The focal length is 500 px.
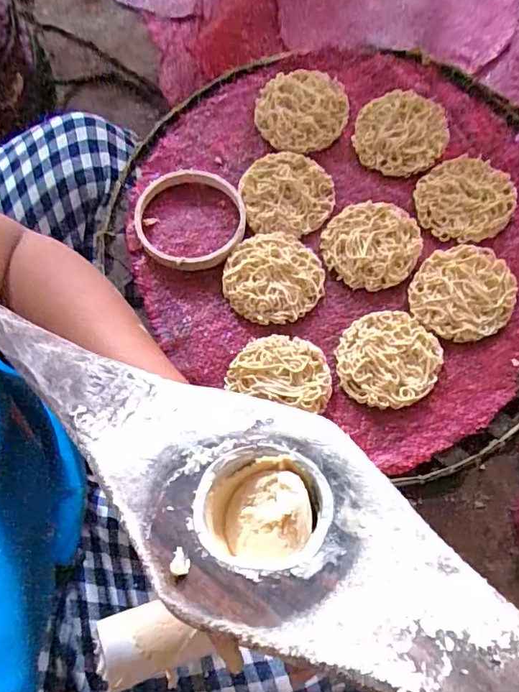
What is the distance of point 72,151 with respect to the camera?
0.481 meters

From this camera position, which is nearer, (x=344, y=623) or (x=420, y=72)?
(x=344, y=623)

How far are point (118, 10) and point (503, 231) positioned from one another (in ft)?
2.533

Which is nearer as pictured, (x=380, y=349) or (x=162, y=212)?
(x=380, y=349)

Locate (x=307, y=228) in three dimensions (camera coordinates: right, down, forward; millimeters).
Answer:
(39, -93, 434)

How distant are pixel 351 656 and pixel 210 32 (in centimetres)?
86.5

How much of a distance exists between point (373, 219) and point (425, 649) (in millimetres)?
360

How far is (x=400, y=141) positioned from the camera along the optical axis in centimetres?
45.3

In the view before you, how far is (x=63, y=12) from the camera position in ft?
2.998

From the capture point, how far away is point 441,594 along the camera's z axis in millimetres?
121

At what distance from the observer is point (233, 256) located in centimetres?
41.3

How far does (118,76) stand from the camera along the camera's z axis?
0.789m

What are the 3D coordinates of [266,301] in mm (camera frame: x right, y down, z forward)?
(5, -31, 399)

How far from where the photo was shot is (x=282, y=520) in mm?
141

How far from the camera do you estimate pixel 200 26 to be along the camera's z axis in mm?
834

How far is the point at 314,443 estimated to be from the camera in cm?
15.2

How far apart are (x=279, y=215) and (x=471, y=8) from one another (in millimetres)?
524

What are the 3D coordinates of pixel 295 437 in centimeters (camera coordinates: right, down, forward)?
(1.1, 2.9, 15.4)

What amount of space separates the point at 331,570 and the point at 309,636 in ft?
0.058

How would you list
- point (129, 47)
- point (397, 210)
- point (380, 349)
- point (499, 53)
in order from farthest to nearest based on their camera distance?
point (129, 47) → point (499, 53) → point (397, 210) → point (380, 349)

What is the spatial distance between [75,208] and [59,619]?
349 millimetres

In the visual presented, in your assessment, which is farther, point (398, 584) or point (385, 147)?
point (385, 147)

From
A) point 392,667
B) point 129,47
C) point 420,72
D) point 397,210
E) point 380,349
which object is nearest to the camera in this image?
point 392,667
